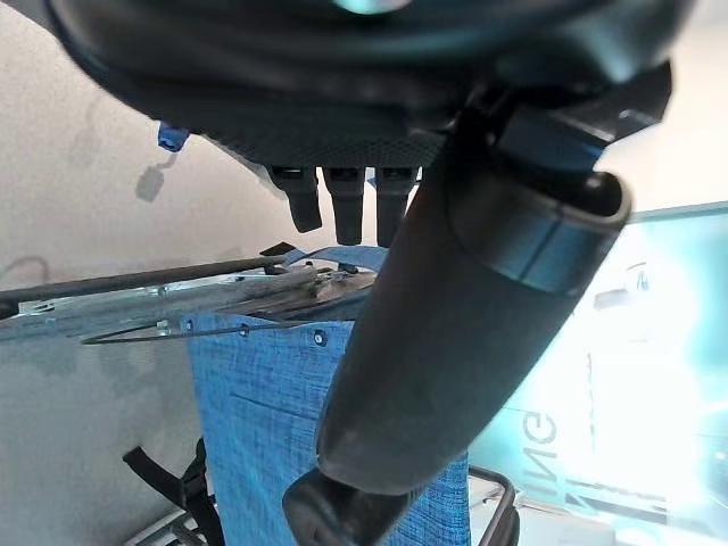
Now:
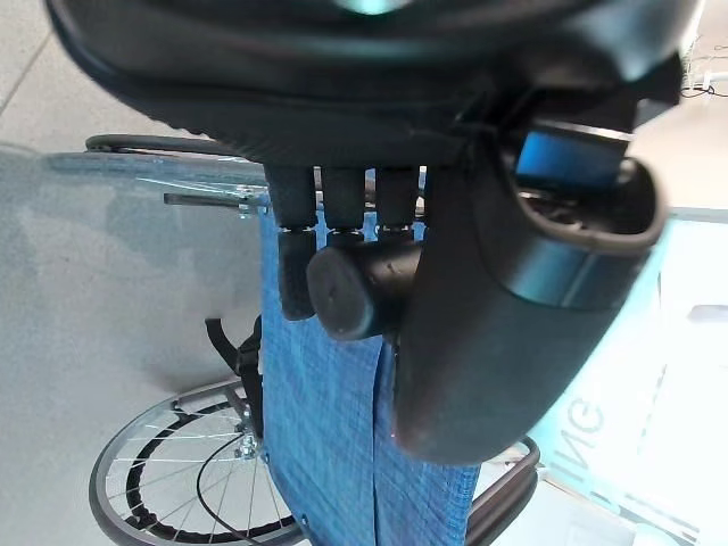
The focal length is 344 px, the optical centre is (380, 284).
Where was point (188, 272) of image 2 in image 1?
[105, 400]
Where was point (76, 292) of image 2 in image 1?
out of view
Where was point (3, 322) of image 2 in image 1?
out of view
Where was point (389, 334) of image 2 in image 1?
on the gripper
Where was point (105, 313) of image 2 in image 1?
[11, 474]
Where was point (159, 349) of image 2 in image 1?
[83, 499]
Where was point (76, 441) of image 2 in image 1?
out of view
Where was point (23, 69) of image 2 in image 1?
out of view
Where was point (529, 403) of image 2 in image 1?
on the gripper
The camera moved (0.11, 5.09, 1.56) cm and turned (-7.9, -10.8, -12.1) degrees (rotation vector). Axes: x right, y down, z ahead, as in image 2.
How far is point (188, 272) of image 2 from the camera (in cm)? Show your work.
Match in image 1: (105, 400)
Lens distortion: small
Corrected for the turn = (105, 400) rotated by (7.9, 10.8, 12.1) degrees = (192, 294)
Shift in y = 294 - 272 = 22 px
Pixels from centre = 294 - 284 = 10 px
Depth = (focal length * move down - pixels from centre * move ahead) / shift = (344 * 5.09 - 10 * 1.56) / 22 = (1750.96 - 15.6) / 22 = 1735.36 / 22 = 78.9 cm
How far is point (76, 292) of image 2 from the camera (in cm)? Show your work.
Match in image 1: out of view, so can't triangulate
Depth: about 64.2 cm
